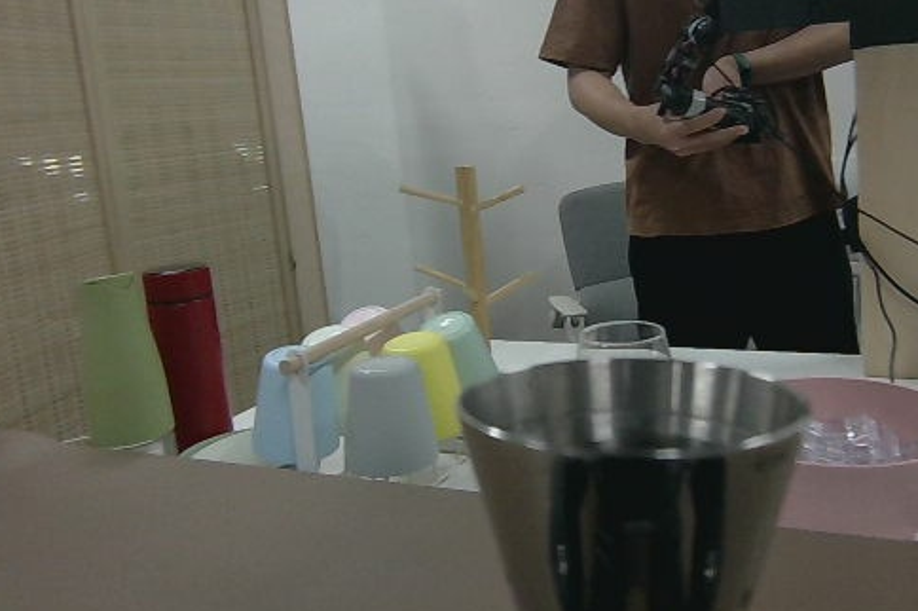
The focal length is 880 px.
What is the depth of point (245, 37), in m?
1.758
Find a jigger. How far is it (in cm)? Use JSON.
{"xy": [636, 473], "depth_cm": 18.2}
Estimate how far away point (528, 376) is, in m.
0.234
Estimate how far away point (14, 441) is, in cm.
76.3
